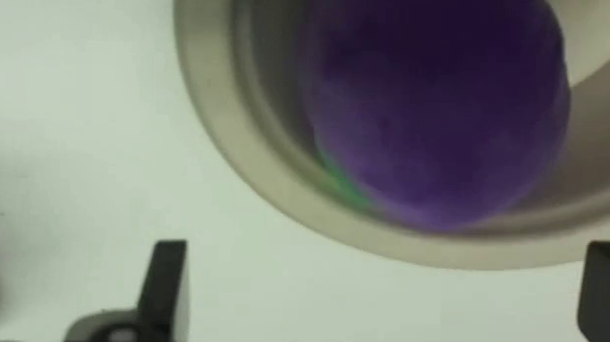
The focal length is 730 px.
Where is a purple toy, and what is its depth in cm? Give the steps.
Location: (435, 81)
Edges: (312, 125), (548, 5)
Size in pixels = sqrt((548 - 312)^2 + (125 - 5)^2) = 265 px
Actual size ≈ 5.8 cm
Depth = focal length * actual size / size in pixels = 730 * 5.8 / 265 = 16.0 cm
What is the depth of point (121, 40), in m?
0.231
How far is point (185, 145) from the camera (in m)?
0.257
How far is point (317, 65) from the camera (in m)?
0.167
